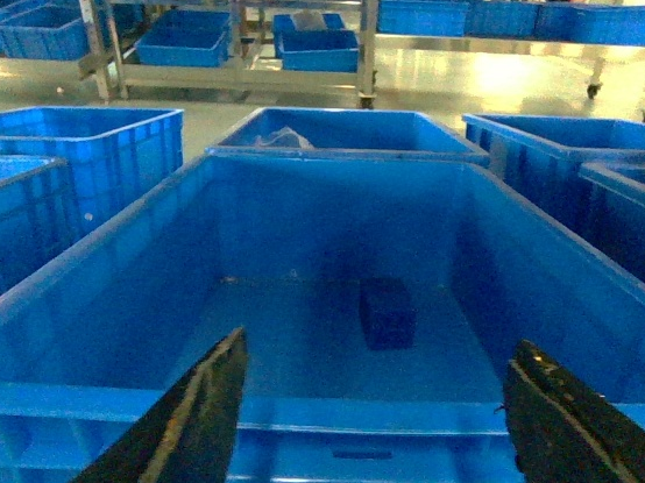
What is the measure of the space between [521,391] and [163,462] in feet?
0.216

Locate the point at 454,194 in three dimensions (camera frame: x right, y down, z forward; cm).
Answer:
(15.6, -5.5, 54.8)

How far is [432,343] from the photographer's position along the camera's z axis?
18.62 inches

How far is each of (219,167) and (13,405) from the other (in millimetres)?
423

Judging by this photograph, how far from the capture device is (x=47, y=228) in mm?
490

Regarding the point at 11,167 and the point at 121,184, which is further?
the point at 121,184

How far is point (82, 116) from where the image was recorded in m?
1.018

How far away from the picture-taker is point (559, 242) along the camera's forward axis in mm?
318

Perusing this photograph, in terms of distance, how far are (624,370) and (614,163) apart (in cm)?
40.0

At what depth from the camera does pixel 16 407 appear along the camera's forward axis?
151 mm

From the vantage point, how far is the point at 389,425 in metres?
0.150

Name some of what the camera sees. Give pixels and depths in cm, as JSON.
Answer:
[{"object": "big blue bin", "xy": [106, 282], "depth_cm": 29.7}]

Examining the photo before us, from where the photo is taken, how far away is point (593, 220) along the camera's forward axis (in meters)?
0.527

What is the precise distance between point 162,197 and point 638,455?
382 mm

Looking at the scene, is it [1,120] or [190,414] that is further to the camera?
[1,120]

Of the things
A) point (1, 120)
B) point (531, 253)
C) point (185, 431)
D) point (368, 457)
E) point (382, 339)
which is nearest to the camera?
point (185, 431)

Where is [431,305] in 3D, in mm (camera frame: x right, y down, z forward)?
(126, 74, 536)

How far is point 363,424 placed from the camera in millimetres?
150
